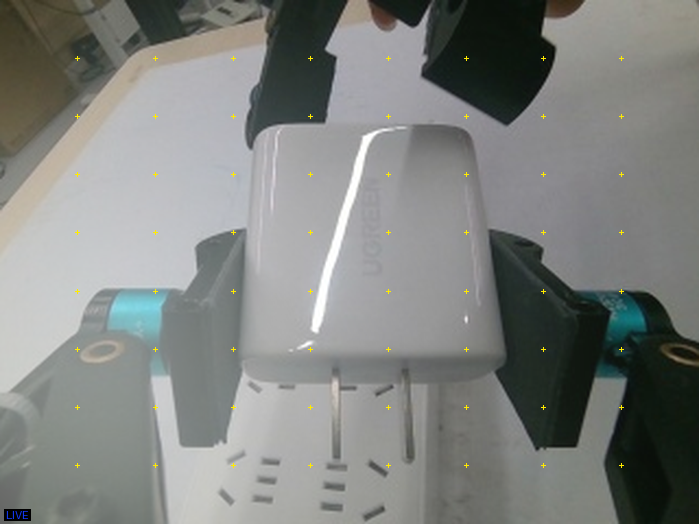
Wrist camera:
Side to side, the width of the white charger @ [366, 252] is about 4.8 cm.
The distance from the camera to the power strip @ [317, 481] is 16.0 cm.
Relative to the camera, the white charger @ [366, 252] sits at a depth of 9.2 cm.
